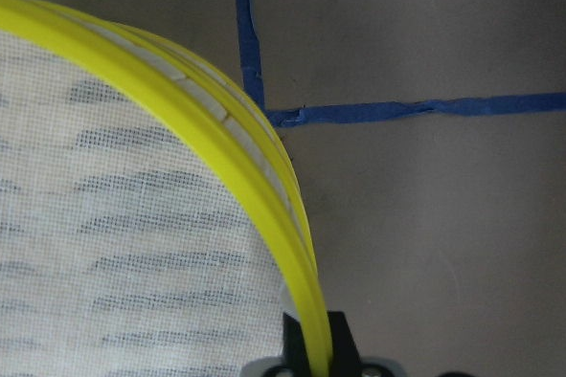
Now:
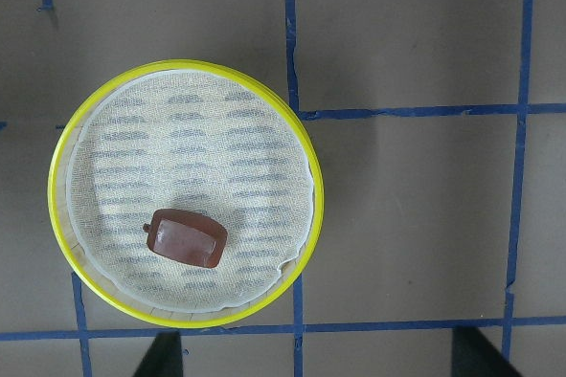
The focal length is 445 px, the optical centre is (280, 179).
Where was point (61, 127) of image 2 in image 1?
out of view
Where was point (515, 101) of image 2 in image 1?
out of view
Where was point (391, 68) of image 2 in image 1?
[449, 19]
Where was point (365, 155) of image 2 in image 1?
[393, 189]
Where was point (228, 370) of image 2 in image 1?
out of view
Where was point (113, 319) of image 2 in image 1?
out of view
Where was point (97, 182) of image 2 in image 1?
out of view
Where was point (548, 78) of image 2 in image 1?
out of view
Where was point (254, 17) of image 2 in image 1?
out of view
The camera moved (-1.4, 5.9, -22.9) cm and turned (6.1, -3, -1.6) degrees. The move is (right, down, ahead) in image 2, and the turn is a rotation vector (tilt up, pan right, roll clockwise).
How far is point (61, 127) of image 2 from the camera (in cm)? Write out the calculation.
Match in image 1: out of view, so can't triangulate
Depth by eye ≈ 46.8 cm
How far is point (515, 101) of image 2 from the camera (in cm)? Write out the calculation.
Match in image 1: out of view, so can't triangulate
Depth by eye ≈ 46.2 cm
